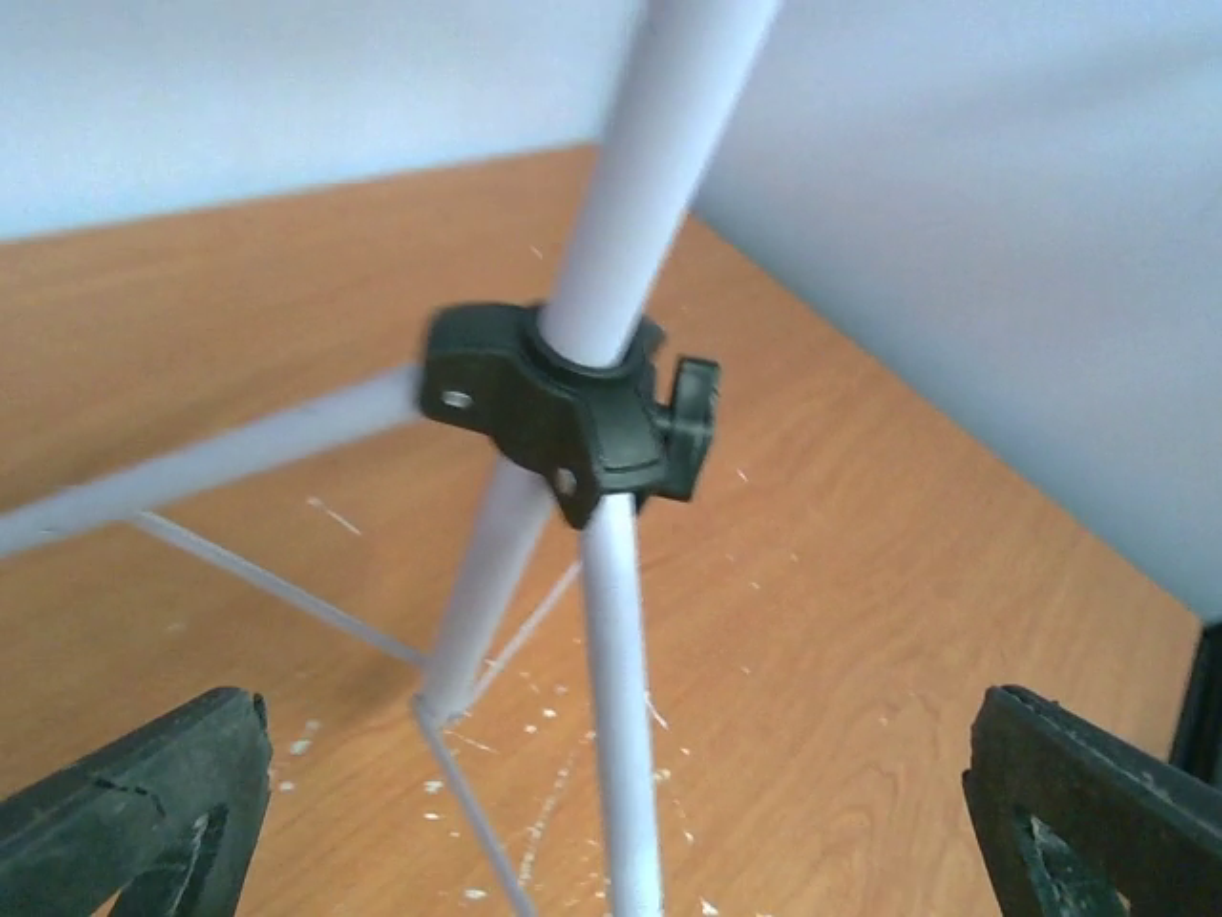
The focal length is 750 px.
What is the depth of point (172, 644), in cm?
32.6
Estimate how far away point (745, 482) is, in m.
0.516
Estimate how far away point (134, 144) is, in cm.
46.5
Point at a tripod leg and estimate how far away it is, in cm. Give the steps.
Position in the image: (608, 539)
Edges: (594, 708), (645, 704)
Apparent size = sqrt((645 - 594)^2 + (708 - 704)^2) = 51 px
True size ≈ 1.2 cm
Distance = focal length * true size / apparent size = 750 * 1.2 / 51 = 17.6 cm
